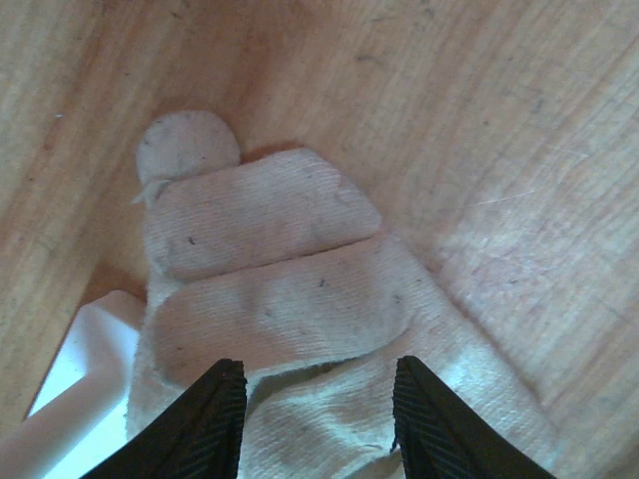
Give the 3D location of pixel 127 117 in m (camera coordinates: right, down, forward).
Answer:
(-0.060, -0.039, 0.124)

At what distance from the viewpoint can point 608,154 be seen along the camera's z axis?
0.11m

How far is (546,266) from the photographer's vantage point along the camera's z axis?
0.12 m

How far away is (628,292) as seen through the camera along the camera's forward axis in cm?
11.7

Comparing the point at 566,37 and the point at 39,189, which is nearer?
the point at 566,37

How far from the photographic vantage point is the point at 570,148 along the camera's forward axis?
0.365 ft

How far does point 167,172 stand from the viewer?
0.12 metres

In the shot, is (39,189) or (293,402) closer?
(293,402)

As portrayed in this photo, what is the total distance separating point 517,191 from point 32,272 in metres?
0.16

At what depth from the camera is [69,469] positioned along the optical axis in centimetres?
13.4

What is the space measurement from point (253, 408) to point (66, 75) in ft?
0.39

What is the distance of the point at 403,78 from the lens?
0.370 ft

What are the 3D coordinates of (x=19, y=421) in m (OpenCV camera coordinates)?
(-0.116, 0.070, 0.151)

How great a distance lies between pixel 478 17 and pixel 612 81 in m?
0.04

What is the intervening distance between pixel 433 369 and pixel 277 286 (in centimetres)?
4.9

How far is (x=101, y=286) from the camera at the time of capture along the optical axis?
0.14 metres

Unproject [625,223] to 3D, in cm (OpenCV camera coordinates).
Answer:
(8.8, -0.5, 11.3)

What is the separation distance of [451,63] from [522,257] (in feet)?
0.20

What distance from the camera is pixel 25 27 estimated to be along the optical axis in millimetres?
122
